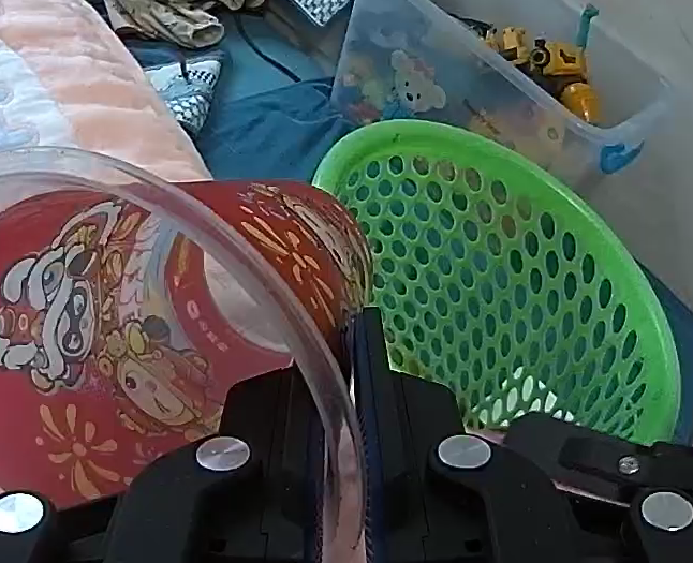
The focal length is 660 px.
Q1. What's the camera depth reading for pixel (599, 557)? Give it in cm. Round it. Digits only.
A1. 7

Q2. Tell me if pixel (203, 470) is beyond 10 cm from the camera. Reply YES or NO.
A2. NO.

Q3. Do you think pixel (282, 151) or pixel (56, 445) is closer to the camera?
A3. pixel (56, 445)

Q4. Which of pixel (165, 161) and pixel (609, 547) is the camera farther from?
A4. pixel (165, 161)

